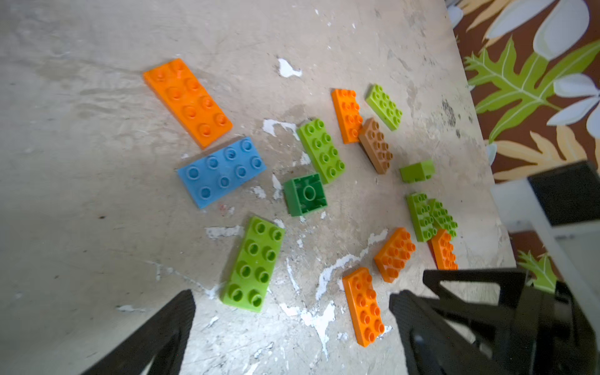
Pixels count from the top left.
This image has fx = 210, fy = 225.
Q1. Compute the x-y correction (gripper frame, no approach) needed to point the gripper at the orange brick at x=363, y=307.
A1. The in-plane displacement from the gripper axis to the orange brick at x=363, y=307 amounts to 6.8 cm right and 11.3 cm down.

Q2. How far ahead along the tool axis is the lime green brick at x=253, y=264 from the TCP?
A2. About 5.9 cm, forward only.

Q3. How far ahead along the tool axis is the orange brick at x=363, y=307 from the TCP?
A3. About 7.6 cm, forward only.

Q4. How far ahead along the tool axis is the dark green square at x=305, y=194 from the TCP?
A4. About 11.3 cm, forward only.

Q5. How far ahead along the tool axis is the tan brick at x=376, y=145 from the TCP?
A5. About 18.4 cm, forward only.

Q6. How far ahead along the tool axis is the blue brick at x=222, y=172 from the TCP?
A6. About 9.1 cm, forward only.

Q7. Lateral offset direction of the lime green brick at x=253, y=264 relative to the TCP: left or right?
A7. Left, as far as I can tell.

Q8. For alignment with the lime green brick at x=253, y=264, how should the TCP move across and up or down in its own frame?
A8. The gripper should go 3.5 cm left and 3.9 cm down.

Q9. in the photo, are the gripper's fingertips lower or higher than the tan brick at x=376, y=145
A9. In the photo, the gripper's fingertips appear lower than the tan brick at x=376, y=145.

